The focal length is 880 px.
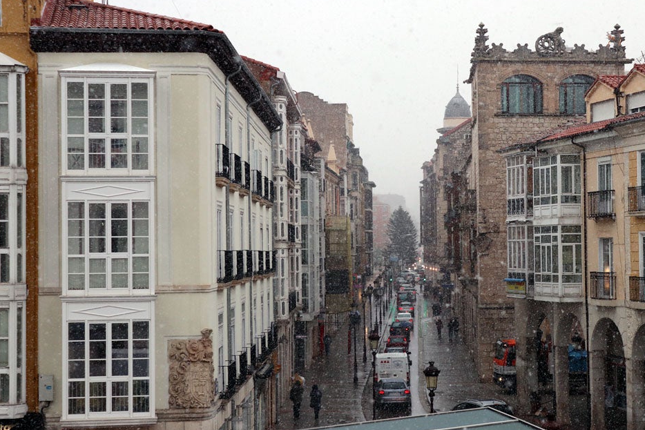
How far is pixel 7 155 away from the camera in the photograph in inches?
726

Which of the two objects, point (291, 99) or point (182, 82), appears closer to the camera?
point (182, 82)

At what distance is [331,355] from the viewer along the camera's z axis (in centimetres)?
5452

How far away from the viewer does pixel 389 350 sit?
162 ft

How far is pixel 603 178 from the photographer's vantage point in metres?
29.8

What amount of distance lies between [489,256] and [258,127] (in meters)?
19.7

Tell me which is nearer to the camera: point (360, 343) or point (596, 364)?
point (596, 364)

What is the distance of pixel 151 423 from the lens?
18.3 metres

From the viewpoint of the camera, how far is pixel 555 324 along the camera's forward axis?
32876mm

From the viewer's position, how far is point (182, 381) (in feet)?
61.5

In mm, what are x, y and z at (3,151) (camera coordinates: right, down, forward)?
(-6664, -1329, 18452)

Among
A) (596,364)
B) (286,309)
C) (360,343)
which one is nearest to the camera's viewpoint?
(596,364)

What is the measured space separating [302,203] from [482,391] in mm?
17368

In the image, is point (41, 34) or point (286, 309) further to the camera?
point (286, 309)

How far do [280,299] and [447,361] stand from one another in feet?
50.5

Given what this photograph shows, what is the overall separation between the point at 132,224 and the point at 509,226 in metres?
21.1

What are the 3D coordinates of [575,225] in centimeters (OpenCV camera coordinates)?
(904, 37, 3133)

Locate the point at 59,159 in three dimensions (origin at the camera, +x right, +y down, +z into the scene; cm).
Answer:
(-557, -117, 1866)

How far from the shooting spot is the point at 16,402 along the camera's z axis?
1833cm

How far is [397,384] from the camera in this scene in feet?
114

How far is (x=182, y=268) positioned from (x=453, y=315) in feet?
204

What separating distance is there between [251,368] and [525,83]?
2584cm

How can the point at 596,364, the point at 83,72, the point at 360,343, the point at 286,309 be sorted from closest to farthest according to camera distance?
1. the point at 83,72
2. the point at 596,364
3. the point at 286,309
4. the point at 360,343
